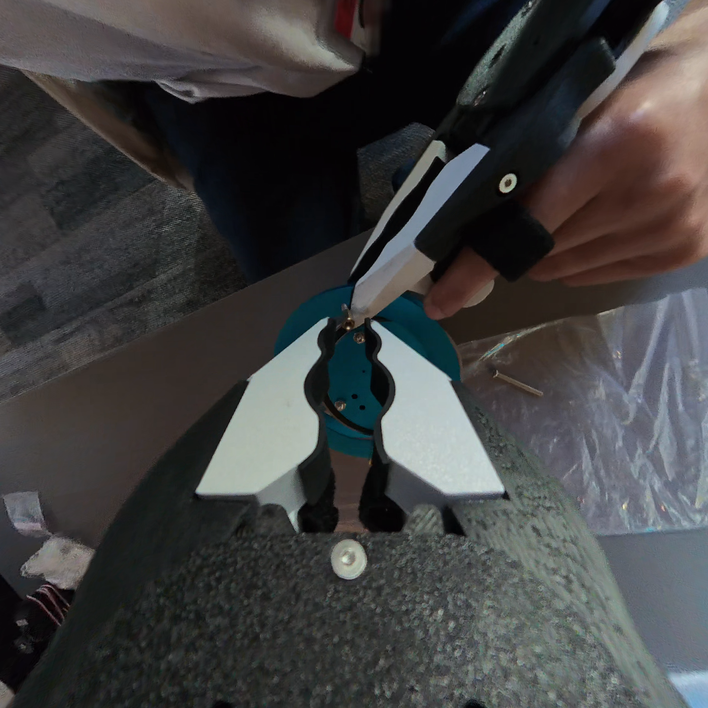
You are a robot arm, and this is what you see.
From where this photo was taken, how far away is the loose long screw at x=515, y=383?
8.0 inches.

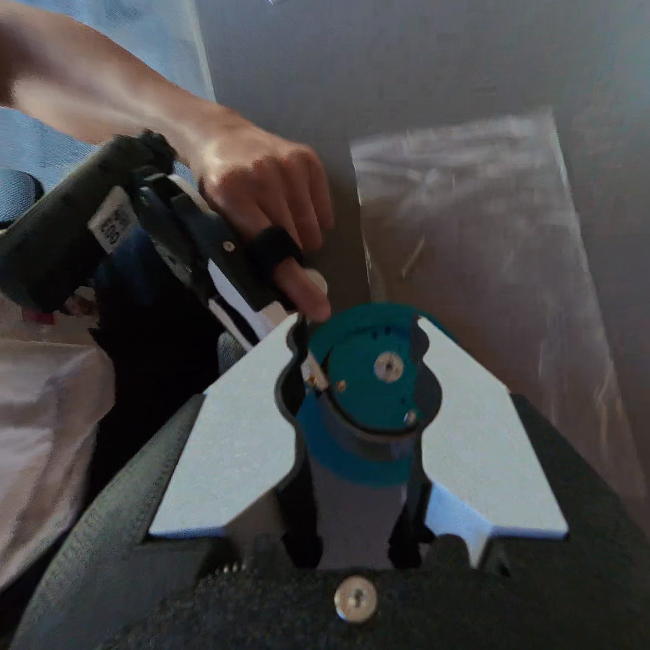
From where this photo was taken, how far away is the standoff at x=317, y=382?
8.3 inches.

